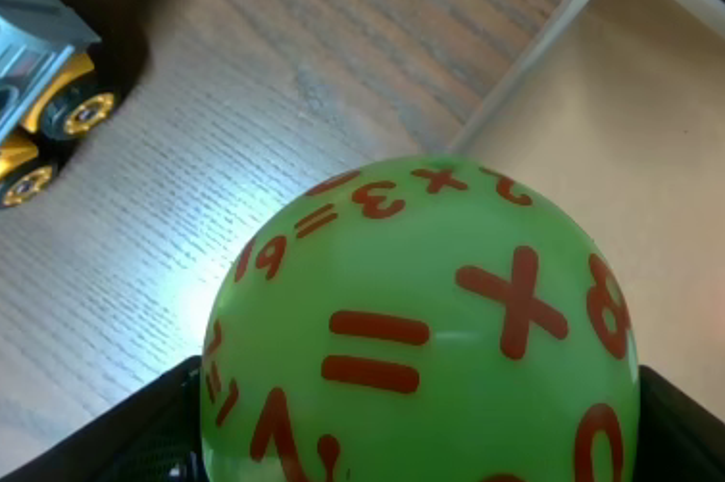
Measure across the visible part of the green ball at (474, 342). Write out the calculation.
True size ≈ 5.7 cm
Edges: (206, 342), (633, 342)
Apparent size = 633 - 206 = 427 px
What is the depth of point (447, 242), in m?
0.076
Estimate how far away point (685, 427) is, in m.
0.074
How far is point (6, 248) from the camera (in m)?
0.276
